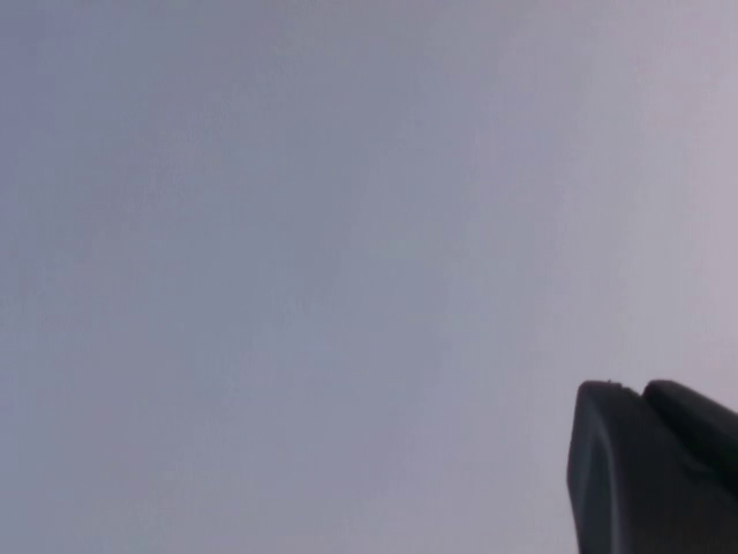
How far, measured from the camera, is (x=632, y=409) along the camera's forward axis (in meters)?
0.101

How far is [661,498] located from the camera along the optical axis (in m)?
0.078

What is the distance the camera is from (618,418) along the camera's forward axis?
98 mm

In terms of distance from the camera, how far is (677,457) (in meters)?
0.087
